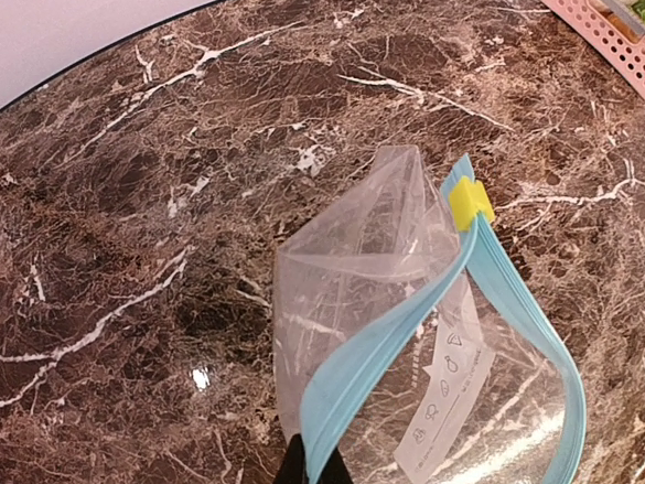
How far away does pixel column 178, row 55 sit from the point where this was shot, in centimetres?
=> Roughly 34.0 centimetres.
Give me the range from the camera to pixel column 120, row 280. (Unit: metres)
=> That's 0.272 metres.
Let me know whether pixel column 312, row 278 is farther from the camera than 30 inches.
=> no
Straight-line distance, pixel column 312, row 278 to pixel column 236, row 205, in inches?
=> The distance is about 3.3 inches.
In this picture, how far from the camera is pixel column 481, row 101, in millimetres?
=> It's about 320 millimetres away.
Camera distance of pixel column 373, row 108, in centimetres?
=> Its depth is about 31.5 centimetres.
